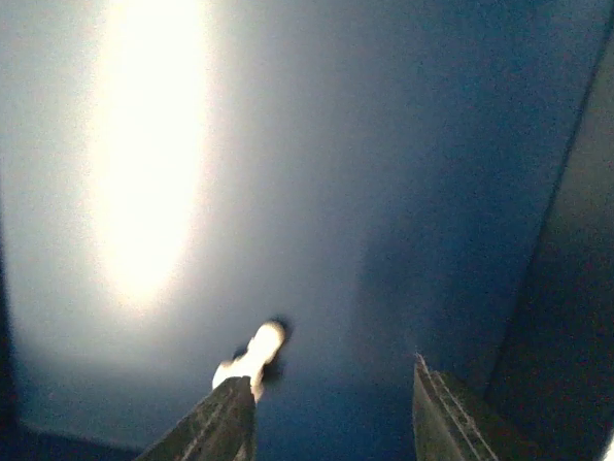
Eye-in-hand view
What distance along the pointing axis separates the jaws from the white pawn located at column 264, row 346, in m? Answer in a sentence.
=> The axial distance from the jaws to the white pawn located at column 264, row 346 is 0.039 m.
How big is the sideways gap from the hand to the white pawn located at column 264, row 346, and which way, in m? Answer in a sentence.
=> The off-center distance of the white pawn located at column 264, row 346 from the gripper centerline is 0.025 m to the left.
